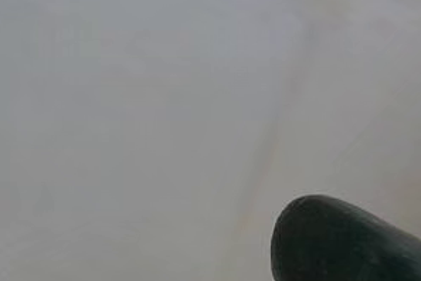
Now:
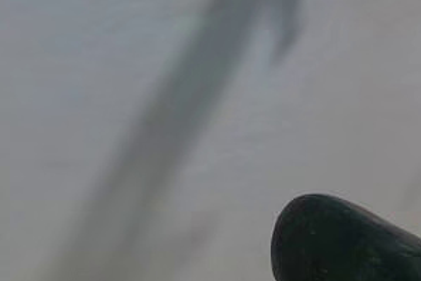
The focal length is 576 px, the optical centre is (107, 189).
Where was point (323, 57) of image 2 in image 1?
[109, 10]
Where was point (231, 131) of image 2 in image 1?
[32, 82]
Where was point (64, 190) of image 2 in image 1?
out of view
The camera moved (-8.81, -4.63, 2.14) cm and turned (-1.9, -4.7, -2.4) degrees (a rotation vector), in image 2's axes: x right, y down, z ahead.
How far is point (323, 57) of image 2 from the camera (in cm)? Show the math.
In image 1: (109, 10)
Lens distortion: small
Without the rotation = (109, 10) rotated by (1.9, 4.7, 2.4) degrees = (165, -11)
Shift in x = 165 - 323 = -158 px
Pixels from centre = 165 - 107 = 58 px
Depth = (focal length * move right - pixels from centre * move ahead) / shift = (576 * (-8.81) - 58 * 2.14) / (-158) = (-5074.56 - 124.12) / (-158) = -5198.68 / (-158) = 32.9 cm
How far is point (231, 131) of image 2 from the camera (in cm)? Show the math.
In image 1: (32, 82)
Lens distortion: small
Without the rotation = (32, 82) rotated by (1.9, 4.7, 2.4) degrees = (84, 61)
Shift in x = 84 - 231 = -147 px
Pixels from centre = 84 - 107 = -23 px
Depth = (focal length * move right - pixels from centre * move ahead) / shift = (576 * (-8.81) - (-23) * 2.14) / (-147) = (-5074.56 - (-49.22)) / (-147) = -5025.34 / (-147) = 34.2 cm
